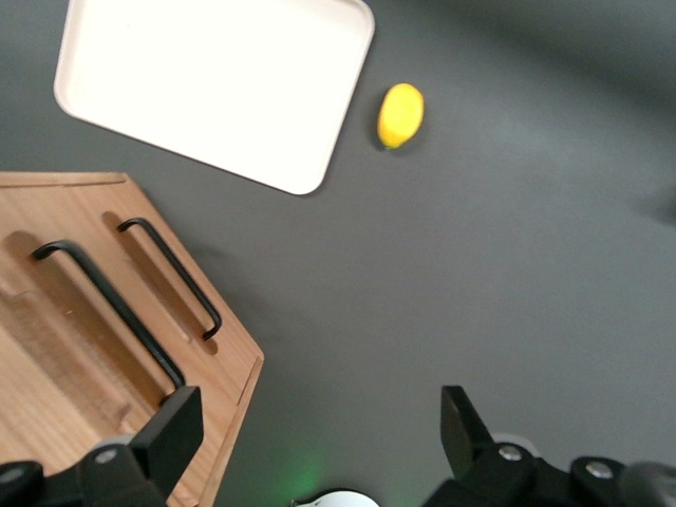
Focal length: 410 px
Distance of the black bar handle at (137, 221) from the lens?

467 mm

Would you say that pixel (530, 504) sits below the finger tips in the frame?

yes

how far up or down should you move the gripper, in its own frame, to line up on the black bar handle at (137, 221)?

50 mm up

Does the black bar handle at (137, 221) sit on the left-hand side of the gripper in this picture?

yes

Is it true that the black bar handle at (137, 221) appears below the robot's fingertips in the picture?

no

